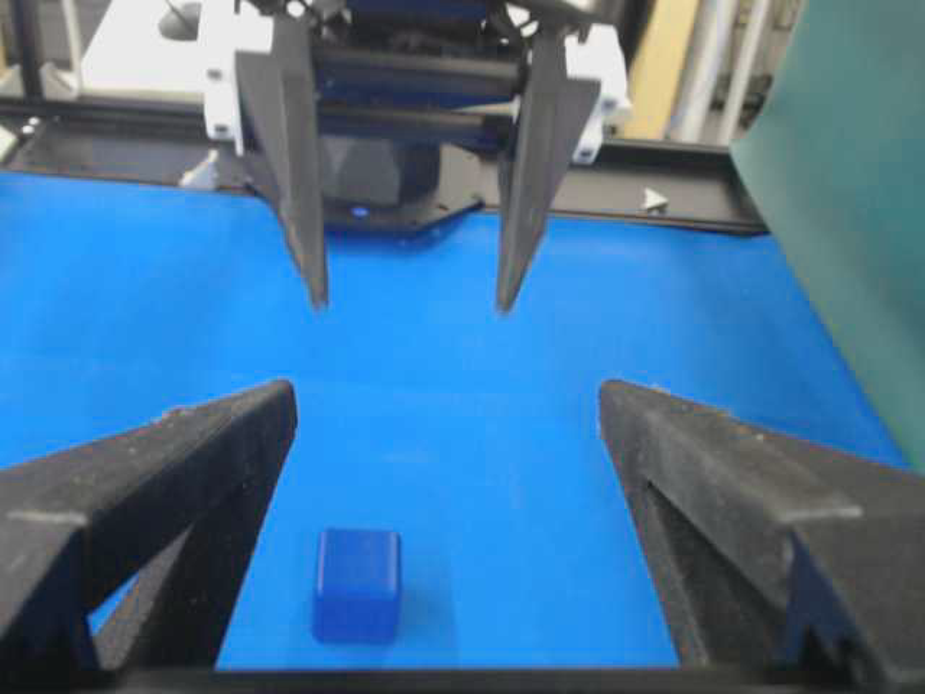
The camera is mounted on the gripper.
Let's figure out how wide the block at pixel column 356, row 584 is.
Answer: 38mm
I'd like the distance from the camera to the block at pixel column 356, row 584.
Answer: 420mm
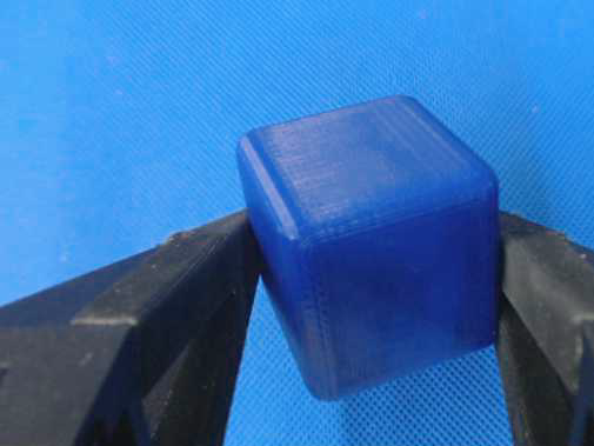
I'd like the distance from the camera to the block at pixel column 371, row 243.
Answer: 117mm
